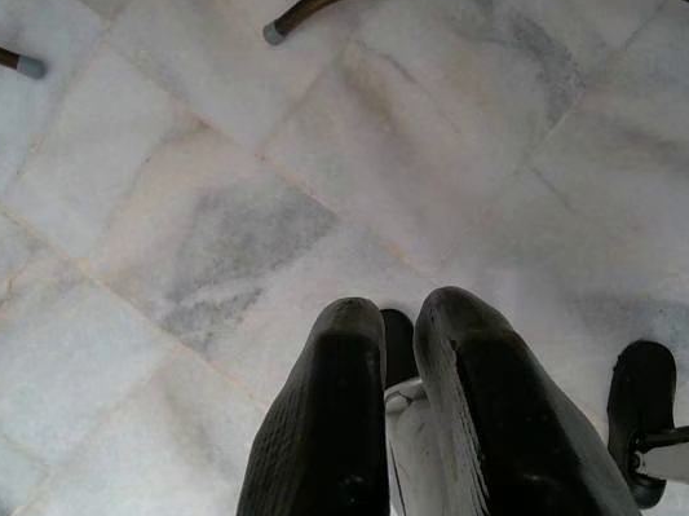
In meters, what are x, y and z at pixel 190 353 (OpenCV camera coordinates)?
(-0.197, 0.123, 0.677)

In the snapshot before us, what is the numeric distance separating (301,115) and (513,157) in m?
0.279

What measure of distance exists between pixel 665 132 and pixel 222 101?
0.572 metres

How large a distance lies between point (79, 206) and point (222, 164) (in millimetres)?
201

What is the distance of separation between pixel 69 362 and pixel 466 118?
0.604 m

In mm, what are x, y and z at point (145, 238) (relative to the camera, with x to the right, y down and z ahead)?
(-260, -25, 699)

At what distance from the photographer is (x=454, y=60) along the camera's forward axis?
692 mm

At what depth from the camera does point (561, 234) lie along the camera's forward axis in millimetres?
655

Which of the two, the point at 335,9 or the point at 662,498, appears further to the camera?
the point at 335,9

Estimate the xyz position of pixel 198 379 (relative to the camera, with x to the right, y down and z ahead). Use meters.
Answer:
(-0.186, 0.155, 0.673)

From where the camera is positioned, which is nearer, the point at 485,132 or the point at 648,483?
the point at 648,483

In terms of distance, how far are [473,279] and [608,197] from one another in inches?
7.88

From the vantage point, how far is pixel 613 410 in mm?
613

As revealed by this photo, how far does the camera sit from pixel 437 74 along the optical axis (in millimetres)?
691

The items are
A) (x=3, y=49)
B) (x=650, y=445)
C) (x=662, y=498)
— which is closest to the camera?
(x=650, y=445)

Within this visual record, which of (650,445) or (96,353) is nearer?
(650,445)

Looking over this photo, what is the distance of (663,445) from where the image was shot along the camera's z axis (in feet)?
1.670

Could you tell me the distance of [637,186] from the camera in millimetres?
654

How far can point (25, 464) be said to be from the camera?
68.0 centimetres

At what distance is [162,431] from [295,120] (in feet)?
1.426

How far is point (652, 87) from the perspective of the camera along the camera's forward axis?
666 mm

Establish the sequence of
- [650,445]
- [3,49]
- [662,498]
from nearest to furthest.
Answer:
[650,445], [662,498], [3,49]

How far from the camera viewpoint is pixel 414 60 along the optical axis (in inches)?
27.40
